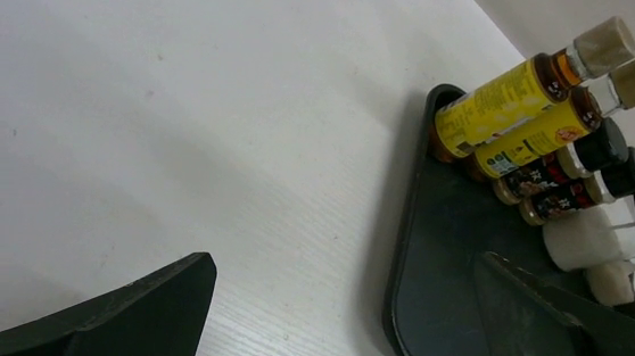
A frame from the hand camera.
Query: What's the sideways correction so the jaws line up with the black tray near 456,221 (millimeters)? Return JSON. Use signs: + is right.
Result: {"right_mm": 86}
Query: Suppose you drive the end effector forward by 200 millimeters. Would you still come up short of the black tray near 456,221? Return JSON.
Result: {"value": false}
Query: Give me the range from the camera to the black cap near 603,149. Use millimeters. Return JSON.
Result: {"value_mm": 333}
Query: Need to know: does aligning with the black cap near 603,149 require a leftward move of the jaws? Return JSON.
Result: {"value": false}
